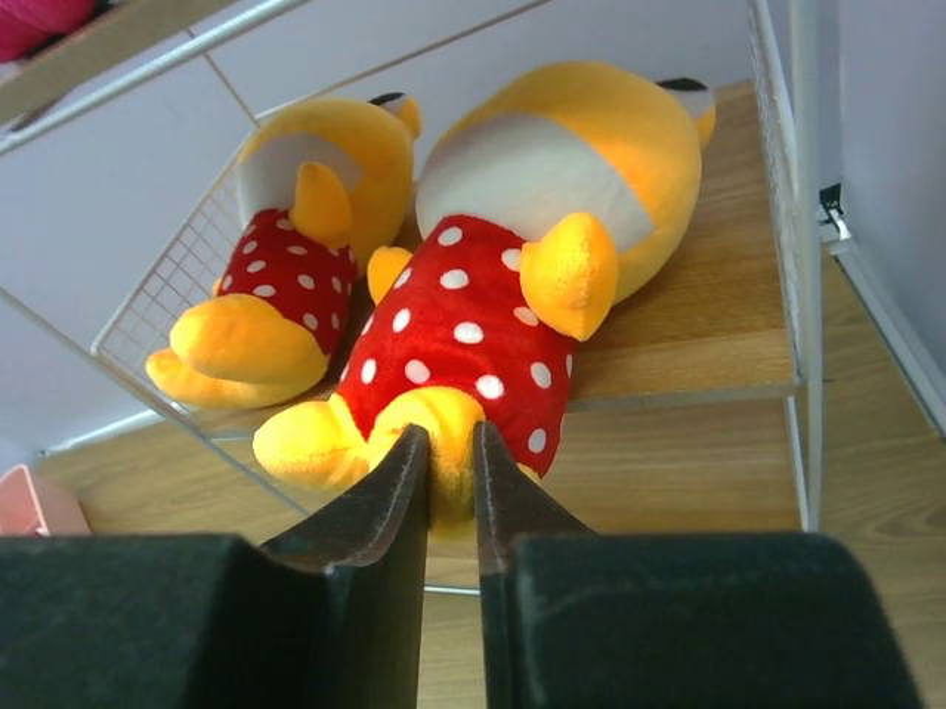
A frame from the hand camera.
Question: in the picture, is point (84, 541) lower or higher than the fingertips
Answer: lower

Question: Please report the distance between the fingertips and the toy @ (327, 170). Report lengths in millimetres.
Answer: 161 millimetres

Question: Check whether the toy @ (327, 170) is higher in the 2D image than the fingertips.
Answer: yes

